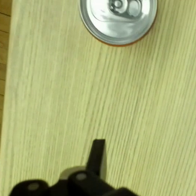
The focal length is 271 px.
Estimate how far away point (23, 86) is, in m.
0.308
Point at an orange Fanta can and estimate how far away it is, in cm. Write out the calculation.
Location: (118, 15)
Opposite edges: (81, 16), (155, 16)
Size in pixels = 155 - 81 = 74 px
True size: about 5.3 cm
Depth = focal length * true size / size in pixels = 271 * 5.3 / 74 = 19.4 cm
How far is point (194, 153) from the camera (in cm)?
32.7
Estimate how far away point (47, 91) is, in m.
0.309
